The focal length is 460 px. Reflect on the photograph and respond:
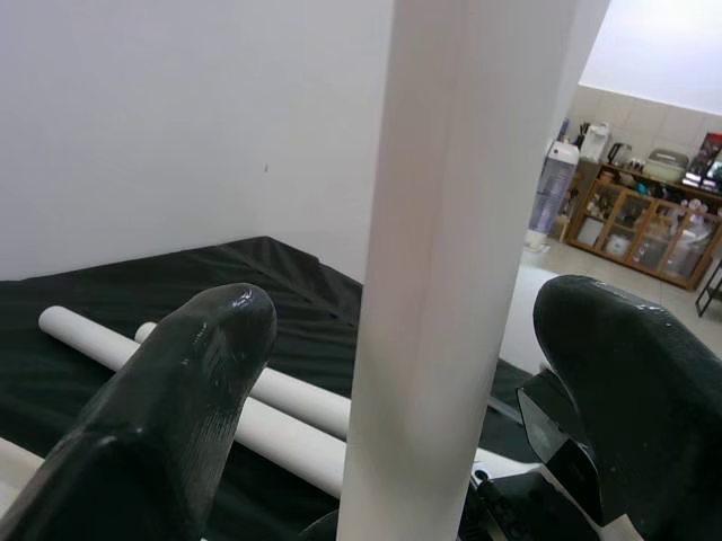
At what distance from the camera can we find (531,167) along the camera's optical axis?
0.083 meters

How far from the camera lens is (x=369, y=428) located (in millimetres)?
99

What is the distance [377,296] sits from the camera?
9.1 cm

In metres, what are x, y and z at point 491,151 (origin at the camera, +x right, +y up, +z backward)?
(0.021, 0.020, -0.077)

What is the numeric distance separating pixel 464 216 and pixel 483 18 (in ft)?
0.102

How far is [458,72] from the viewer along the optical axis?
0.237 feet

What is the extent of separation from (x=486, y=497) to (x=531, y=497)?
0.056 ft

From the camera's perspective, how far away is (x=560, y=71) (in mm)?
78

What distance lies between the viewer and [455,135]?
76mm

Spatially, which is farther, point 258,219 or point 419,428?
point 258,219

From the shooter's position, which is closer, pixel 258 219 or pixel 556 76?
pixel 556 76

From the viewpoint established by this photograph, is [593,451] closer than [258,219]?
Yes

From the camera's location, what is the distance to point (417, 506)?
0.100 meters

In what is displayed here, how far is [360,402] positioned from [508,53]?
74 mm

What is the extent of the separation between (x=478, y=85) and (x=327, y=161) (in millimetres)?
777

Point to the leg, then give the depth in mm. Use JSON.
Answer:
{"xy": [450, 282], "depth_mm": 85}

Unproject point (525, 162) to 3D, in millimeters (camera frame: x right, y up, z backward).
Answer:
(28, 19, -81)

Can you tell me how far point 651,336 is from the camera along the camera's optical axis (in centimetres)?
6.9
